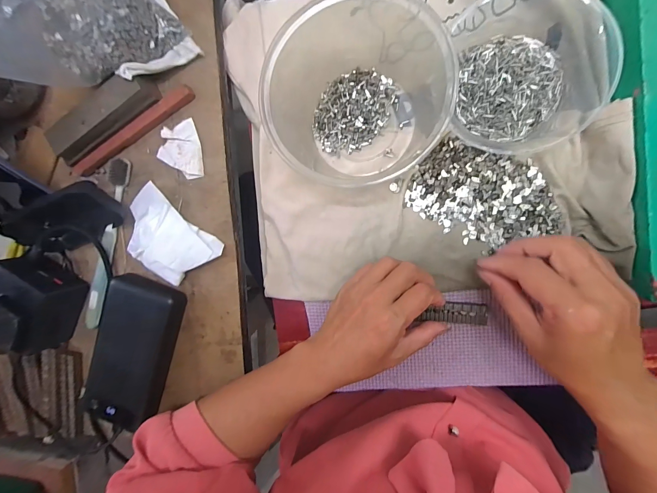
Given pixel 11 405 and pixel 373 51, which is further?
pixel 11 405

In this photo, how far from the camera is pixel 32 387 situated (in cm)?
35.0

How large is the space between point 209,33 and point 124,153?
140mm

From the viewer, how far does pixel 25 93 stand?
0.980 feet

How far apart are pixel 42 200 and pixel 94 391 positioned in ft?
0.640

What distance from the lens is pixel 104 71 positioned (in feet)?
0.859

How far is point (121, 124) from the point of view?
0.290m

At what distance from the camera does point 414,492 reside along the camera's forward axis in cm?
21.6

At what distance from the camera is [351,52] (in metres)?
0.294

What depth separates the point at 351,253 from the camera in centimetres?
30.2

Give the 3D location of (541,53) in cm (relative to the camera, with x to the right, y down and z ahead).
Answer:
(17.6, -15.9, 25.1)

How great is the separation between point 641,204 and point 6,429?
2.198ft

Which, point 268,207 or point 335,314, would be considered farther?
point 268,207

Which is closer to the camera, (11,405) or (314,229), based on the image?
(314,229)

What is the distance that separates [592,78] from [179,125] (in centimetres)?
35.4

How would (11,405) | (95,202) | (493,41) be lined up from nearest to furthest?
(493,41) → (95,202) → (11,405)

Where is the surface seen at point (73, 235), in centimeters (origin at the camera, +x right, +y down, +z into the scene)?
(-27.4, -1.1, 32.8)

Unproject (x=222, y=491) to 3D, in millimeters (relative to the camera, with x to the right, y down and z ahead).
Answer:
(-81, 187, 233)

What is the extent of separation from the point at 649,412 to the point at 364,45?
1.205 feet

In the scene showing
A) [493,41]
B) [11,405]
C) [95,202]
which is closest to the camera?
[493,41]

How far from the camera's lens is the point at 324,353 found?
0.854 feet

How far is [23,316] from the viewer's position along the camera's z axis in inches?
11.13

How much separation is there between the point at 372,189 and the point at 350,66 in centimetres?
12.2
